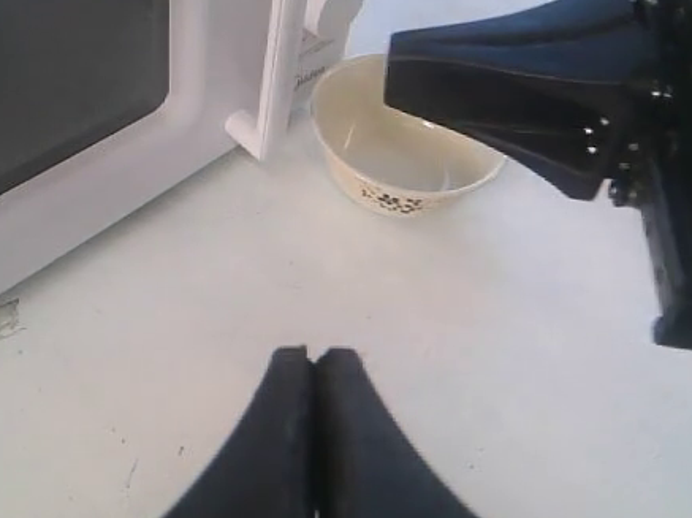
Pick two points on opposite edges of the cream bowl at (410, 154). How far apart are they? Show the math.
True span ≈ 11.2 cm
Edge pixels: (317, 86), (453, 200)
Apparent span = √((453 - 317)² + (200 - 86)²) = 177 px
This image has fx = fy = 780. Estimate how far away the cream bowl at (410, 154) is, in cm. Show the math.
Distance = focal length · true span / apparent span = 780 · 11.2 / 177 = 49.4 cm
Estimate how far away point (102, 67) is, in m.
0.335
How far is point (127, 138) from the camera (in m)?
0.380
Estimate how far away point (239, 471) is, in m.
0.082
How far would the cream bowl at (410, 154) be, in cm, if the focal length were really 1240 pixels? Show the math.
Distance = focal length · true span / apparent span = 1240 · 11.2 / 177 = 78.5 cm
